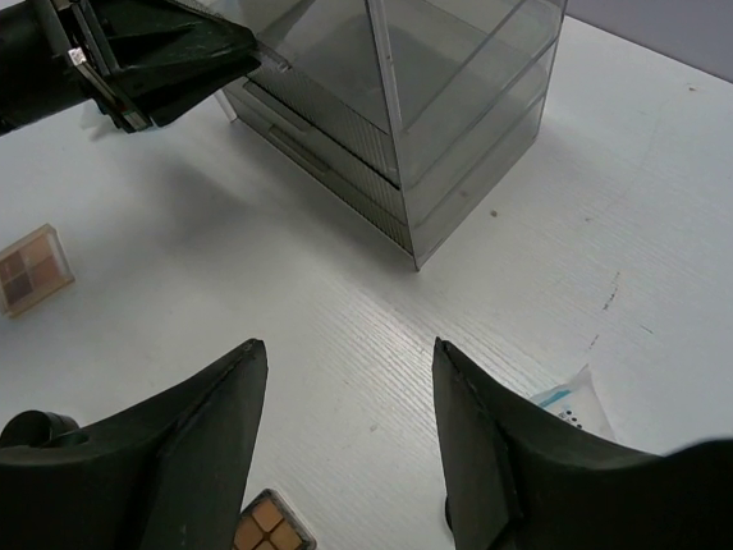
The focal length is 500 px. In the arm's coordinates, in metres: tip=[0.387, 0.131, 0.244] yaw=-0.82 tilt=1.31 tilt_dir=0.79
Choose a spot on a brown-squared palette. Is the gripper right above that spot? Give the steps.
Brown-squared palette: pixel (30, 270)
Where the gripper would land: (407, 451)
Error right in the picture: about -0.347 m
Error up in the picture: about 0.162 m
Picture right, in the arm's axes = (cos(yaw), sin(yaw)) = (cos(-0.82), sin(-0.82)) = (0.682, -0.731)
Picture up, in the arm's axes = (-sin(yaw), cos(yaw)) = (0.731, 0.682)
Move = error right * picture right + error up * picture up = -0.347 * (0.682, -0.731) + 0.162 * (0.731, 0.682) = (-0.118, 0.364) m
New position = tip + move = (0.387, 0.131) + (-0.118, 0.364) = (0.269, 0.495) m
Length of the move = sqrt((-0.118)^2 + 0.364^2) = 0.383 m
Lined up (within 0.02 m)? 0.383 >= 0.02, so no
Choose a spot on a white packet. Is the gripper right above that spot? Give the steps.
White packet: pixel (572, 400)
Where the gripper would land: (407, 451)
Error right in the picture: about 0.109 m
Error up in the picture: about 0.024 m
Picture right, in the arm's axes = (cos(yaw), sin(yaw)) = (cos(-0.82), sin(-0.82)) = (0.682, -0.731)
Picture up, in the arm's axes = (-sin(yaw), cos(yaw)) = (0.731, 0.682)
Move = error right * picture right + error up * picture up = 0.109 * (0.682, -0.731) + 0.024 * (0.731, 0.682) = (0.092, -0.063) m
New position = tip + move = (0.387, 0.131) + (0.092, -0.063) = (0.479, 0.068) m
Length of the move = sqrt(0.092^2 + (-0.063)^2) = 0.112 m
Lined up (within 0.02 m)? 0.112 >= 0.02, so no
